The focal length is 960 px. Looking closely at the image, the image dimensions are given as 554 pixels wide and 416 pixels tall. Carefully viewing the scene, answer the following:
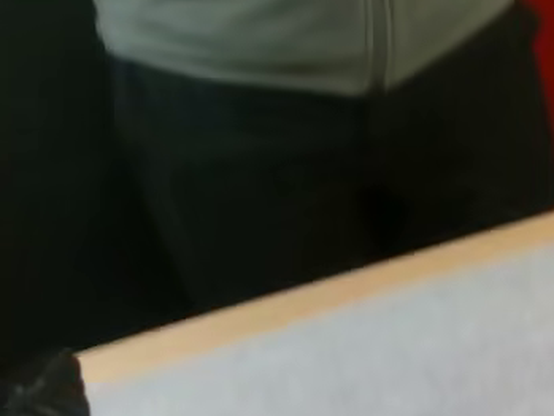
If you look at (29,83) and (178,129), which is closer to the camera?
(178,129)

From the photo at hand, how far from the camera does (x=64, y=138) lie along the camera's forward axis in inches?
40.47

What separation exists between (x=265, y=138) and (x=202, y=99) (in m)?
0.056

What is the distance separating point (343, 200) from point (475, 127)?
12.1 centimetres

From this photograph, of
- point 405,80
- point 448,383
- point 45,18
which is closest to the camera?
point 448,383

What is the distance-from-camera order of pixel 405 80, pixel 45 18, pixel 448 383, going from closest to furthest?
pixel 448 383, pixel 405 80, pixel 45 18

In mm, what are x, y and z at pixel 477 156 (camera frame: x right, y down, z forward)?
(162, -42, 776)

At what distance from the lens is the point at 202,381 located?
0.624m

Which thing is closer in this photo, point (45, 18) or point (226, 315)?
point (226, 315)

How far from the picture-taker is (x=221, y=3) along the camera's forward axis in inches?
26.47

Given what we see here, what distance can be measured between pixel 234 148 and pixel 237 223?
0.064 meters

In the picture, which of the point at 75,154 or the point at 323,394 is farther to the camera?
the point at 75,154

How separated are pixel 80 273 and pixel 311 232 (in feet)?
1.424

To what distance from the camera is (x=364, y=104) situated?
2.367ft

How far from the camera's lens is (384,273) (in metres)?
0.674

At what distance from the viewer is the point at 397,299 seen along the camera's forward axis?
64.6cm

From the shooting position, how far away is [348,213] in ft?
2.534

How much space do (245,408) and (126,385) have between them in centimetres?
8.8

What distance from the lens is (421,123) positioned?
744mm

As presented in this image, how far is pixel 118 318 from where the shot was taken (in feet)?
3.828

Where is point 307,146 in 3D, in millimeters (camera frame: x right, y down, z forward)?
(23, -46, 732)

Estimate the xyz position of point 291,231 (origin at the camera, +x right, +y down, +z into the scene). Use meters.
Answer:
(0.011, 0.018, 0.766)

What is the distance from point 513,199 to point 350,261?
0.490 ft
